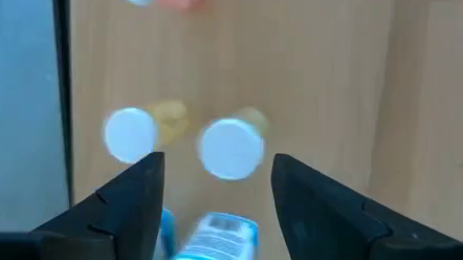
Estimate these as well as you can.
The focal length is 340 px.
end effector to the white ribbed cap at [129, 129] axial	6.0 cm
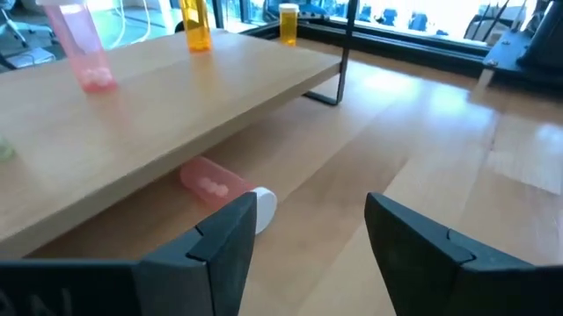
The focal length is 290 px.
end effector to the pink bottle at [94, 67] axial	11.9 cm
